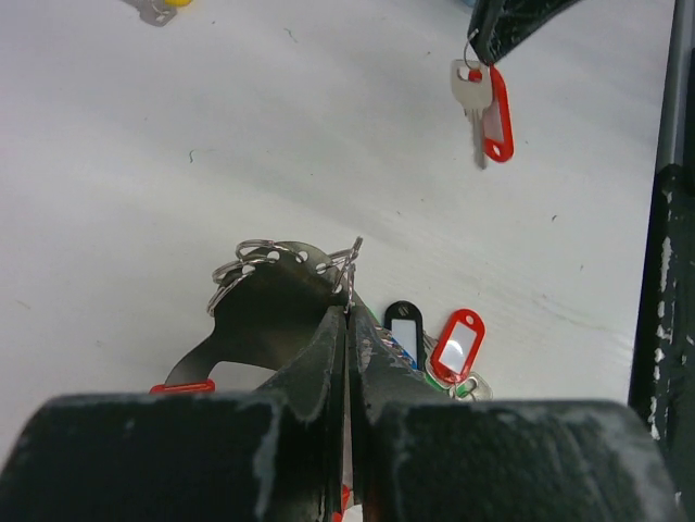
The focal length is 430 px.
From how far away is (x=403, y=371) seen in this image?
89 mm

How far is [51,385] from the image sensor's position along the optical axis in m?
0.20

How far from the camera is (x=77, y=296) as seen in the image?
0.22 meters

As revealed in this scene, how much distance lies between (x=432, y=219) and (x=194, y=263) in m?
0.15

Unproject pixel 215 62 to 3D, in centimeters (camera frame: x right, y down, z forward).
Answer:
(-10.0, -14.2, 30.3)

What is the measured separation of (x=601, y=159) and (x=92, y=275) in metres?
0.36

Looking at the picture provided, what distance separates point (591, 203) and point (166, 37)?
1.096 feet

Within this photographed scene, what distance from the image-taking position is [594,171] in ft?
1.07

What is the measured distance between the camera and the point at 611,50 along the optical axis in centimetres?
39.7

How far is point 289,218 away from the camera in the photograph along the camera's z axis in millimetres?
261

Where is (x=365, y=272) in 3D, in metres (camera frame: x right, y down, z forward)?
(0.007, 0.007, 0.254)

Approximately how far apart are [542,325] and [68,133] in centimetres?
31.6

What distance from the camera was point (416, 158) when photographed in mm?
298

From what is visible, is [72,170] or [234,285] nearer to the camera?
[234,285]

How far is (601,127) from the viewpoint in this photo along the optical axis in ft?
1.14

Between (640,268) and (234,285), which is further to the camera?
(640,268)

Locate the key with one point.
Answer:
[475, 109]

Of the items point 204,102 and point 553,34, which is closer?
point 204,102
